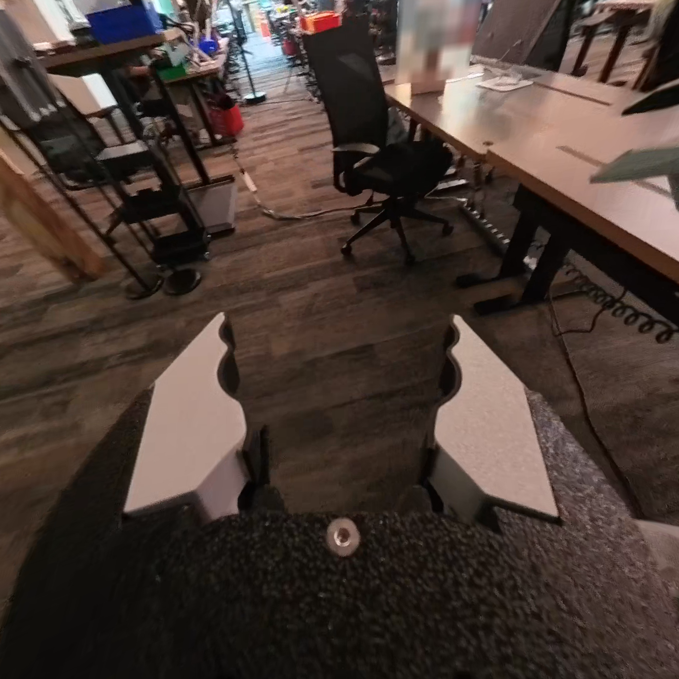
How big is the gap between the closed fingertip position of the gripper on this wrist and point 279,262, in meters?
1.867

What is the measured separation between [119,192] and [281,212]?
1.145 meters

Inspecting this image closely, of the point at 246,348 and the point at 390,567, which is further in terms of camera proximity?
the point at 246,348

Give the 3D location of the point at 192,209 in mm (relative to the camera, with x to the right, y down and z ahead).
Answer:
(-1051, -925, 2033)

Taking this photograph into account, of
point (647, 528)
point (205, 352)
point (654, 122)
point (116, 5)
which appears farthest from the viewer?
point (116, 5)

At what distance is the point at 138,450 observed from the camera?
0.223 feet

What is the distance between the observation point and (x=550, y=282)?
131.4cm

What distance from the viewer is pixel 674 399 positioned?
1.037 meters

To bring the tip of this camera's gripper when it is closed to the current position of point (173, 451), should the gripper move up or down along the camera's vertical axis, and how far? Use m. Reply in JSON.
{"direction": "down", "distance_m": 0.042}

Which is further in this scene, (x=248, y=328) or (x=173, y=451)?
(x=248, y=328)

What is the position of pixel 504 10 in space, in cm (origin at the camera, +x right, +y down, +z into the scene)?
(73.5, -146.1, 126.6)

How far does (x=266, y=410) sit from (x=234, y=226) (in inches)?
66.28

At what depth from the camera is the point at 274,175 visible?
9.339 ft

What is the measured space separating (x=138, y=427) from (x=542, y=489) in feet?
0.317

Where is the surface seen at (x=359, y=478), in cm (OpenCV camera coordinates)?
(7.1, 49.7, 101.7)

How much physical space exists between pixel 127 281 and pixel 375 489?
2126 mm

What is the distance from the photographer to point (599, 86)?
121.2 cm

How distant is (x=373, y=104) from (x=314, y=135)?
7.489 feet

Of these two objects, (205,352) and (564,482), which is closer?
(564,482)

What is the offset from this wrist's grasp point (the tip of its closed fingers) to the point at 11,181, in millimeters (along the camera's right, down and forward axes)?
(-1840, -872, 1448)

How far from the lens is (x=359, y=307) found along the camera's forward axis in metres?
1.544

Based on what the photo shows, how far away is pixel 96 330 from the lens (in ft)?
5.672

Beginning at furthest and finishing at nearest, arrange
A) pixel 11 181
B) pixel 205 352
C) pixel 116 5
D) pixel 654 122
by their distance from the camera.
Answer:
pixel 11 181 → pixel 116 5 → pixel 654 122 → pixel 205 352

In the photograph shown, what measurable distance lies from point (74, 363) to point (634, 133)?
8.421 feet

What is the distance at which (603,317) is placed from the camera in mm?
1298

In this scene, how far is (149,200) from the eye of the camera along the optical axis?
180.7 cm

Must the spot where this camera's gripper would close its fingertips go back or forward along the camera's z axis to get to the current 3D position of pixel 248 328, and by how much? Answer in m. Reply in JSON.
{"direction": "forward", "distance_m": 1.412}
